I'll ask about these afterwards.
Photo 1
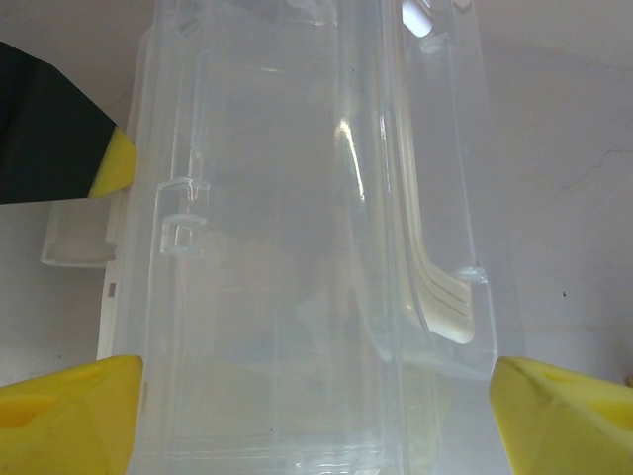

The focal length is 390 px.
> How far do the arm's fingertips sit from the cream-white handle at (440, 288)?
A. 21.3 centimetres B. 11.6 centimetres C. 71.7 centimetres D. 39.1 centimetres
A
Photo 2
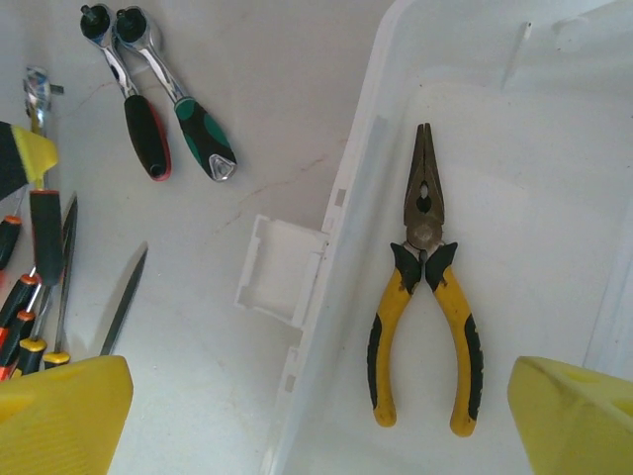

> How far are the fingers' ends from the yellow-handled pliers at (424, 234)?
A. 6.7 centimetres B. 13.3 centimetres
B
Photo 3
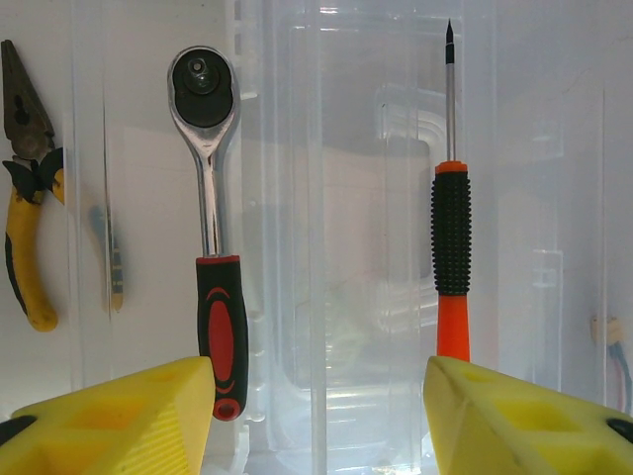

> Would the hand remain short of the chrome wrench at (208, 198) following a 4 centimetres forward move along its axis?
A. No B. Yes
B
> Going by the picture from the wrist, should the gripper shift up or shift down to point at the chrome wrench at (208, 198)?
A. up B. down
A
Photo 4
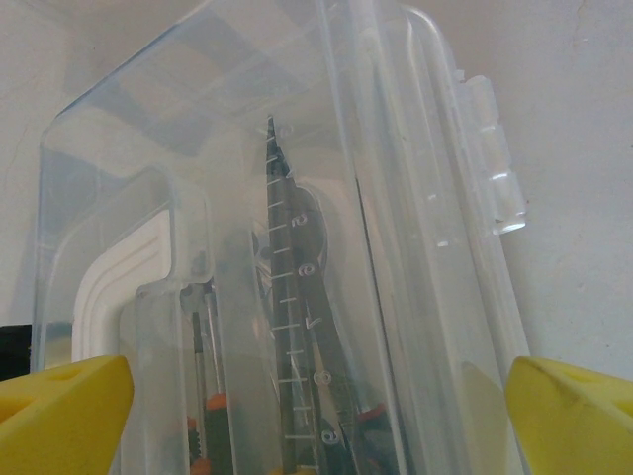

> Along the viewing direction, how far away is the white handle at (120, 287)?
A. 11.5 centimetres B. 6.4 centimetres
A
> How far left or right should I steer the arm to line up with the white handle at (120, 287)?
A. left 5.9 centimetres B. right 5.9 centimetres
A
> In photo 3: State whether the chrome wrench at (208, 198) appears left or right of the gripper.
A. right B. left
B
